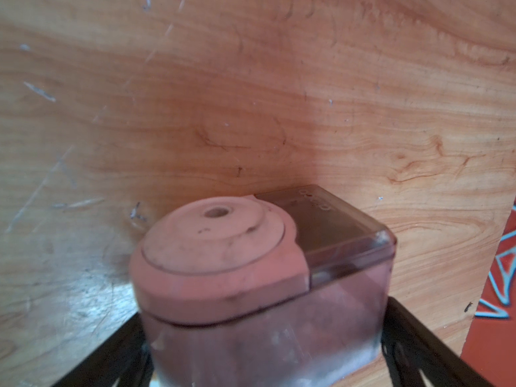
(1) Please report the distance between the fingertips and the pink sharpener located at column 235, row 258.
1: 87 millimeters
2: 46 millimeters
Solution: 2
